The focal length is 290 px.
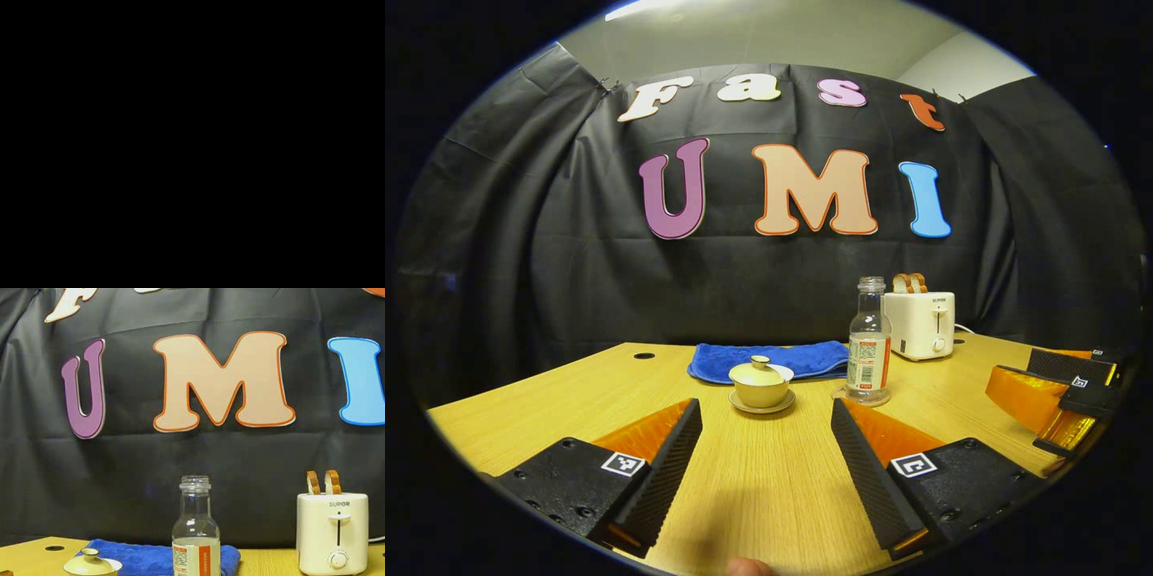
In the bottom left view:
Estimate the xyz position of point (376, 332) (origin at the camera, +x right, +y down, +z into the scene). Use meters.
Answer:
(0.505, -0.367, 0.636)

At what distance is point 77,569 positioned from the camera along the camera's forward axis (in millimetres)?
308

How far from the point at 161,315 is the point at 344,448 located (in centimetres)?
67.6

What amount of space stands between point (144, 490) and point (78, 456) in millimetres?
241

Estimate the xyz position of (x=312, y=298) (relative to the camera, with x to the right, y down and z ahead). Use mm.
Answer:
(333, -485, 700)

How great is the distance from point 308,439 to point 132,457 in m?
0.447

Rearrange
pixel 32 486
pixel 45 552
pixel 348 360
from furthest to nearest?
pixel 32 486
pixel 348 360
pixel 45 552

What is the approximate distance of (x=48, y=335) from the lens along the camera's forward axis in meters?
0.910

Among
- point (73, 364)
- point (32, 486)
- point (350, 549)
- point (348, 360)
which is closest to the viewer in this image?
point (350, 549)

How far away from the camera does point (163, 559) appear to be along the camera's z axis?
0.461m

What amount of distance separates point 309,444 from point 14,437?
2.946ft

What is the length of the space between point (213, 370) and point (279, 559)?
1.764 ft

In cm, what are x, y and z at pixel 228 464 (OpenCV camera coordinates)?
(8.5, 8.8, 65.2)

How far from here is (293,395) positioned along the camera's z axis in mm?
643

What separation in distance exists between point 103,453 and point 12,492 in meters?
0.342

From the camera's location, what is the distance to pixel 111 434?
29.05 inches

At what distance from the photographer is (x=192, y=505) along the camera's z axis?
0.321m

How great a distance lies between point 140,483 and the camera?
0.708 m

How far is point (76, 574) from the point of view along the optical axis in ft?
0.988

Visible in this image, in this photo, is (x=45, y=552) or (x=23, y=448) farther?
(x=23, y=448)

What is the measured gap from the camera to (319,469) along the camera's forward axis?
600mm

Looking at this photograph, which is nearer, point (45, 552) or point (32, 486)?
point (45, 552)

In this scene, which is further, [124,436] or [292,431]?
[124,436]
